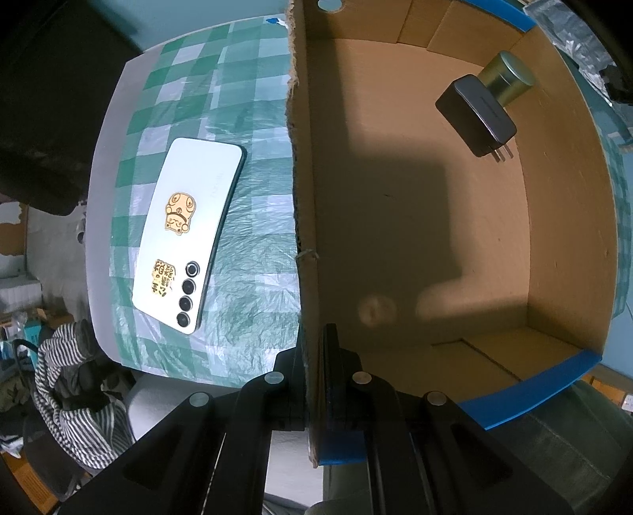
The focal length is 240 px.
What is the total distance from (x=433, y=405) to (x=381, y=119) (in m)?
0.200

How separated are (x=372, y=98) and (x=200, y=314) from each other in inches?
9.35

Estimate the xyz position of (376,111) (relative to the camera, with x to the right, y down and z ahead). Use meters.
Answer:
(0.052, -0.130, 0.170)

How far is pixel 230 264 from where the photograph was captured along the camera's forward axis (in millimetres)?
184

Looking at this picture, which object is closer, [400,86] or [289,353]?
[289,353]

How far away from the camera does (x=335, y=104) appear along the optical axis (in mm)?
170

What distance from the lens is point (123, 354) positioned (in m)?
0.191

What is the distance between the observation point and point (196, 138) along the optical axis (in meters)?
0.175

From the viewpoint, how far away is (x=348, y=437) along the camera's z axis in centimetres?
8.2

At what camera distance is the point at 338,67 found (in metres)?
0.166

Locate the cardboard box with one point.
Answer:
[554, 221]

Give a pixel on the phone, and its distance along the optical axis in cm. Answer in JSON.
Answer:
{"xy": [190, 234], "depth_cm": 17.7}

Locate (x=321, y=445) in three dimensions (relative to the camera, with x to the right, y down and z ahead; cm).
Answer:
(0.2, 7.2, 7.9)

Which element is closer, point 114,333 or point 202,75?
point 202,75

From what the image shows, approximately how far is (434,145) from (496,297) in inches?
5.90

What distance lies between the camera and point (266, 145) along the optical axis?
0.577 ft

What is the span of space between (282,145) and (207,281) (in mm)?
125

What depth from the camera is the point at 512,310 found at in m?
0.181
